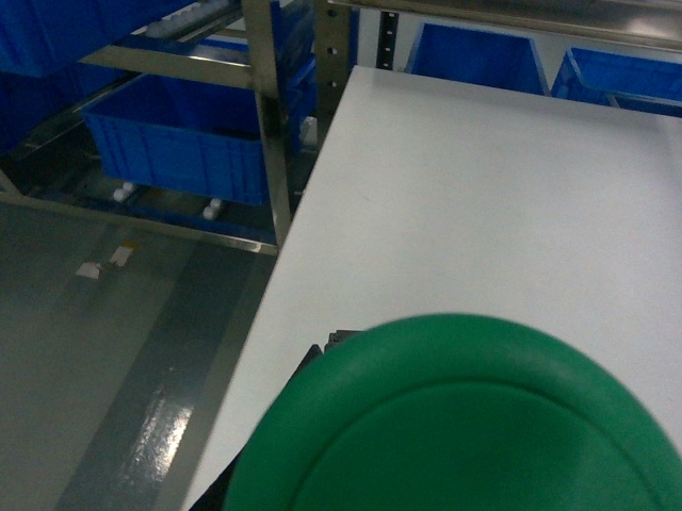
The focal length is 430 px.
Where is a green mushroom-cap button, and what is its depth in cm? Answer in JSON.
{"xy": [469, 421], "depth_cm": 6.8}
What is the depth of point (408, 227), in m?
0.353
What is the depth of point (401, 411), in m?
0.070
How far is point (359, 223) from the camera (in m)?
0.353
